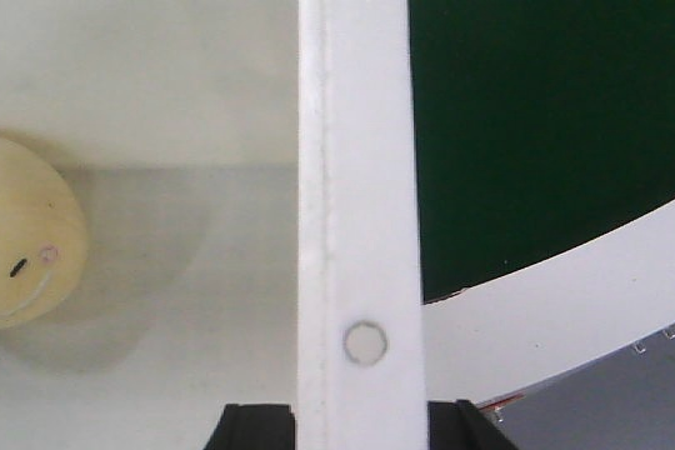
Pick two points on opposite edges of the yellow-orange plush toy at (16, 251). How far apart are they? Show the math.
True size ≈ 8.0 cm
Edges: (16, 144), (16, 324)
Size in the image = 324 − 144 = 180 px
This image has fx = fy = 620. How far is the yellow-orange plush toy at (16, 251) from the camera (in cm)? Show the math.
Distance = focal length × true size / size in the image = 620 × 8.0 / 180 = 27.6 cm
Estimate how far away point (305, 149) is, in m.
0.101
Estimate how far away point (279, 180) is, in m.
0.335
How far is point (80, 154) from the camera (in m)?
0.314
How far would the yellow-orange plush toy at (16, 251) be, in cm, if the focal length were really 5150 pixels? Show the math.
Distance = focal length × true size / size in the image = 5150 × 8.0 / 180 = 228.9 cm
